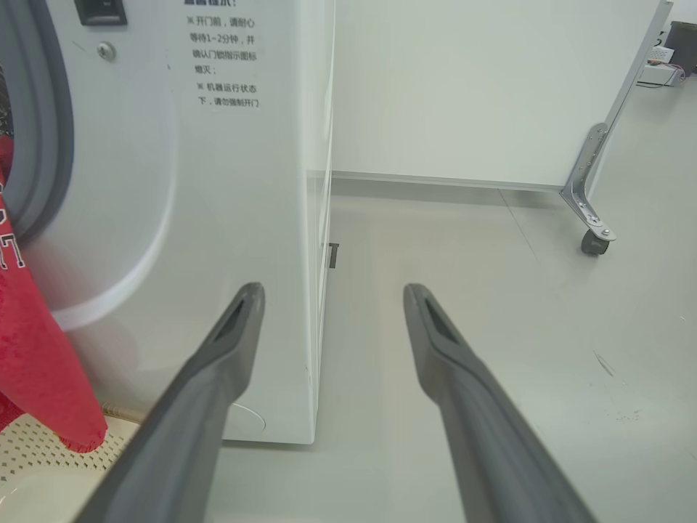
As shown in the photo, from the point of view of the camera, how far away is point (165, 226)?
20.7 cm

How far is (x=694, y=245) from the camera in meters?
0.851

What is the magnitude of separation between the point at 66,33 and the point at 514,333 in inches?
25.92

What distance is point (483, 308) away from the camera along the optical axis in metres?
0.653

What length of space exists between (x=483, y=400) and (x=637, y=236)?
1.021m

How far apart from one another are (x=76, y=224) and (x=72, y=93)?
9.1 centimetres

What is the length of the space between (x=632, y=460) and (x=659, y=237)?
61.4 cm

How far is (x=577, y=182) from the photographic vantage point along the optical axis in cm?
85.0

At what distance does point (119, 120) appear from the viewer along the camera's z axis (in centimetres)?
17.7

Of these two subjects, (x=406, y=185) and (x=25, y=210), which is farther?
(x=406, y=185)

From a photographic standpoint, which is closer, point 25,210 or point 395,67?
point 25,210

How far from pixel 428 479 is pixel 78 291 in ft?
1.371

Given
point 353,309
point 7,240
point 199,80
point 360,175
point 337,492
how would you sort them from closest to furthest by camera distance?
1. point 199,80
2. point 7,240
3. point 337,492
4. point 353,309
5. point 360,175

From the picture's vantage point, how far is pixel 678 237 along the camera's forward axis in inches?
34.36

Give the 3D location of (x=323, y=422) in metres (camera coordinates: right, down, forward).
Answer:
(-0.033, 0.211, 0.467)

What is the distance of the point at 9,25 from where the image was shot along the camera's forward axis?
143 millimetres

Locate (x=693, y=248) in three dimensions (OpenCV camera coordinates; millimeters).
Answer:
(778, -29, 841)

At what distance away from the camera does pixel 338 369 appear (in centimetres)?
53.1

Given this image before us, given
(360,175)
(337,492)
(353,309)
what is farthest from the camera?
(360,175)

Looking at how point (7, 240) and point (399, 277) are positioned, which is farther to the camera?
point (399, 277)

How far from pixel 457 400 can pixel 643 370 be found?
2.244ft

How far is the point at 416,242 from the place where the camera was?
0.785 m

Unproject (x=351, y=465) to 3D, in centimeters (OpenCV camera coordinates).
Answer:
(0.4, 24.5, 43.0)
